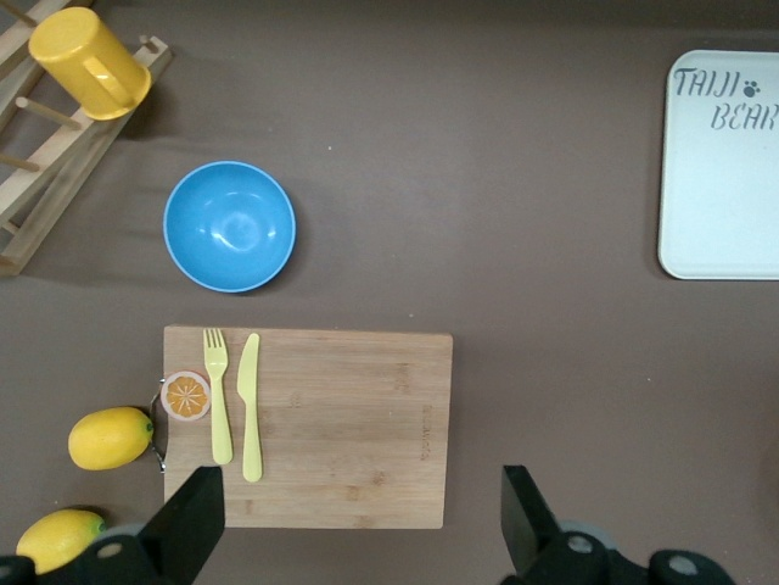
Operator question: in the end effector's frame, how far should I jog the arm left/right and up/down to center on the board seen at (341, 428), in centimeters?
Move 5.1 centimeters to the left and 12.3 centimeters down.
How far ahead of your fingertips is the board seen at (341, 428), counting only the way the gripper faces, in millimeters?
Estimated 374 millimeters.
